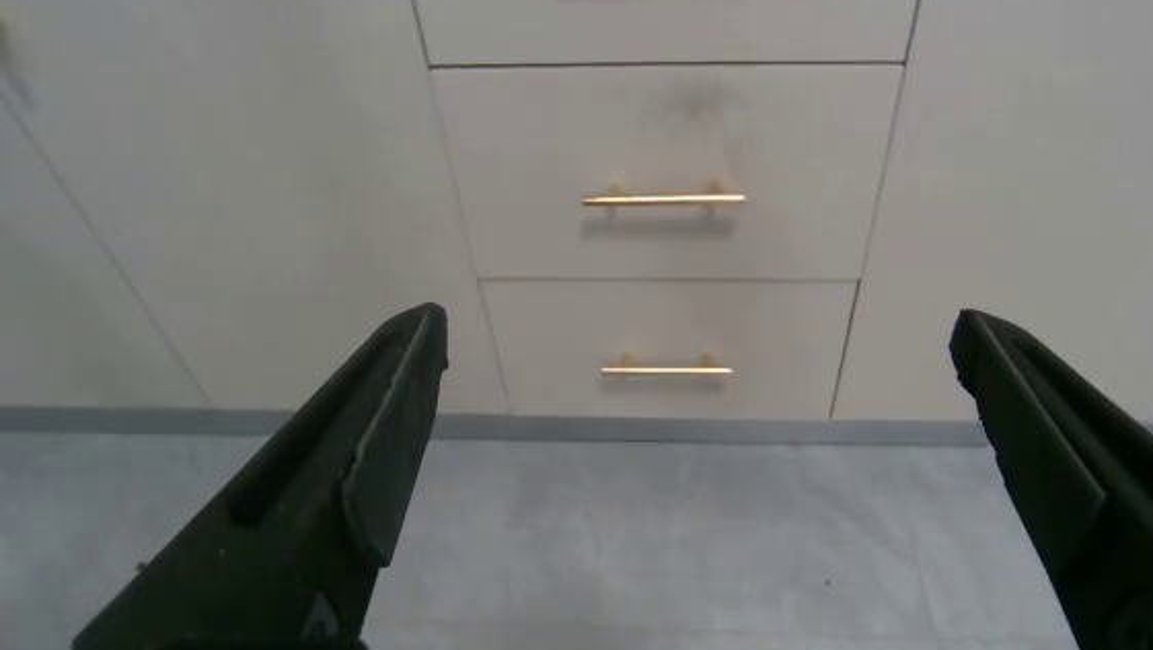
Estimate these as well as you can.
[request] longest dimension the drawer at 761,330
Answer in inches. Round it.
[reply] Approximately 15 in.
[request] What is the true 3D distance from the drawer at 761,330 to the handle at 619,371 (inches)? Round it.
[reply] Roughly 6 in.
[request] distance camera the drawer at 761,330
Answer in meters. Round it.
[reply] Roughly 0.71 m.
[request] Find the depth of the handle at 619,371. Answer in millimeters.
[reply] Looks like 744 mm.
